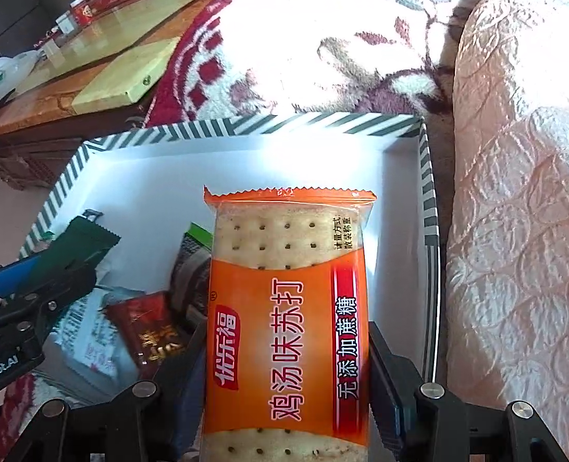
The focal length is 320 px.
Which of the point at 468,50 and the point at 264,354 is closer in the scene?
the point at 264,354

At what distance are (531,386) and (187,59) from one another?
0.383 metres

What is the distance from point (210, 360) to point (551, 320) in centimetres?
16.1

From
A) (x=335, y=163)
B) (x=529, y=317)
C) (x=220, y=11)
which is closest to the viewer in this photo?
(x=529, y=317)

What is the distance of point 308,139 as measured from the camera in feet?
0.774

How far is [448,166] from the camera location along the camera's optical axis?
0.648 ft

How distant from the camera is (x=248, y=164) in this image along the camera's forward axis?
0.811 ft

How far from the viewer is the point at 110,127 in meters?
0.498

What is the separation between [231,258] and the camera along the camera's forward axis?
4.28 inches

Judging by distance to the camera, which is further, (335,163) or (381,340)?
(335,163)

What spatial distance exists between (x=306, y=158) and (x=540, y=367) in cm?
20.5

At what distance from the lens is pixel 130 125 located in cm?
47.7

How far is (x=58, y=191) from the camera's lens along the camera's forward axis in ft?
0.845

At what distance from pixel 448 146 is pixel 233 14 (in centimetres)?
24.7

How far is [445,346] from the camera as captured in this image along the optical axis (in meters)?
0.163

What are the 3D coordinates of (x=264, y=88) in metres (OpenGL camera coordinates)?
(-0.017, 0.122, -0.255)

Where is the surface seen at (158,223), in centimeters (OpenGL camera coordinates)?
(-9.8, 0.7, -23.7)

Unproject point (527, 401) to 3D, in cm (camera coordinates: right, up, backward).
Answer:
(11.0, -7.4, -9.8)

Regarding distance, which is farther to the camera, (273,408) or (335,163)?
(335,163)

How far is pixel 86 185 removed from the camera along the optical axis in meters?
0.287

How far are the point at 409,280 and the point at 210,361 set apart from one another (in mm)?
125

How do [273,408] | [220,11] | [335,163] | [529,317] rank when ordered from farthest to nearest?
1. [220,11]
2. [335,163]
3. [529,317]
4. [273,408]

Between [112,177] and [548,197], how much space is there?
34.6 centimetres
